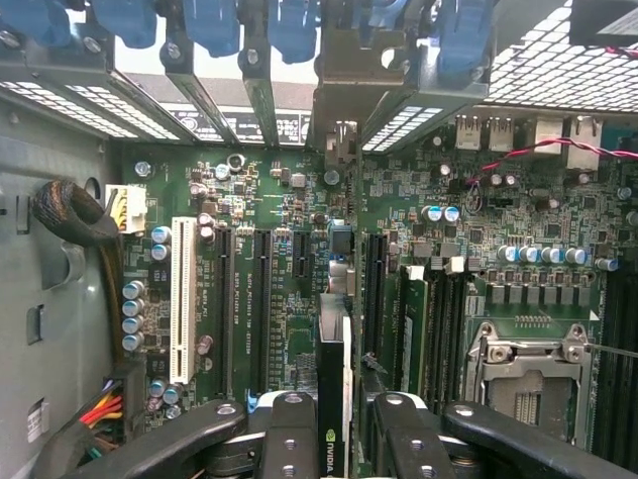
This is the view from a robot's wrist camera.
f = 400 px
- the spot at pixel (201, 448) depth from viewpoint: 0.09 metres
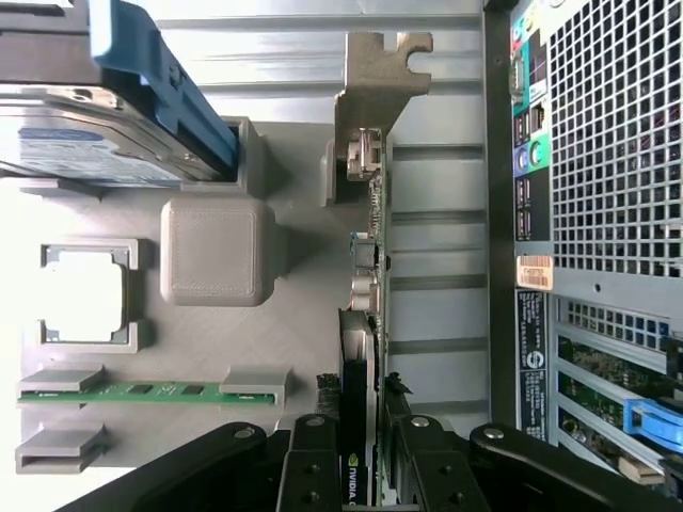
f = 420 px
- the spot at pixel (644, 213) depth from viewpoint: 0.15 metres
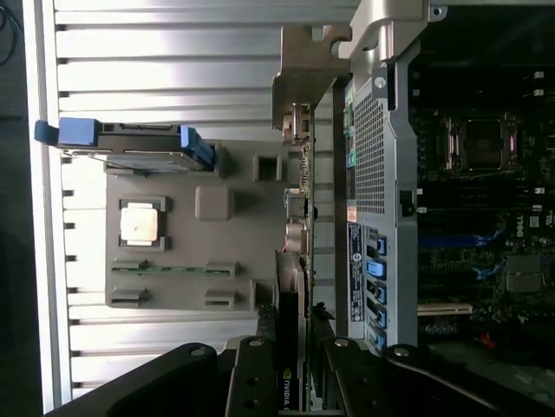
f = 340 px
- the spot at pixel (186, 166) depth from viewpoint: 0.34 metres
